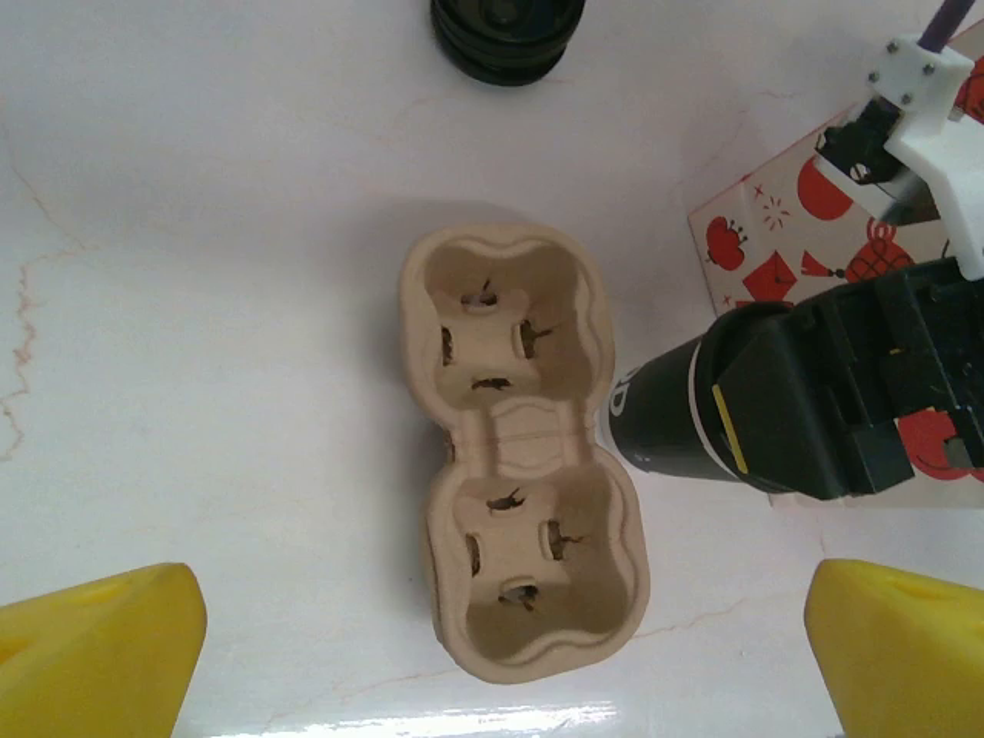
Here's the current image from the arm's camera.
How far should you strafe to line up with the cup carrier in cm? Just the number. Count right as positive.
0.8
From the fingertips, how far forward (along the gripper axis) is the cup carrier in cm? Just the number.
16.6
